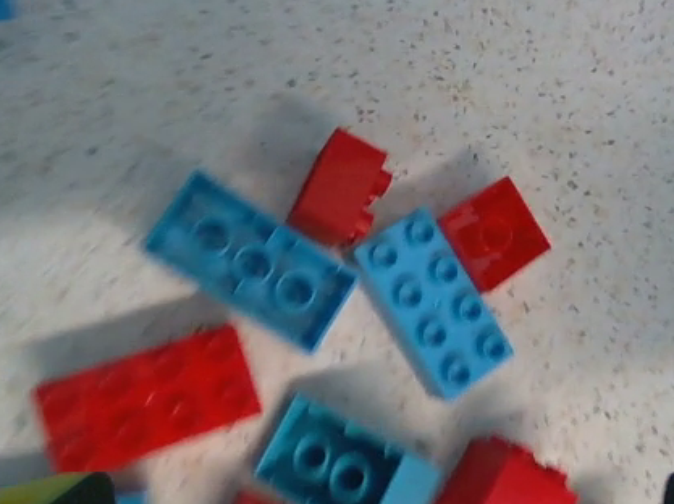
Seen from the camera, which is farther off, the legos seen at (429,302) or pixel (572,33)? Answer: Pixel (572,33)
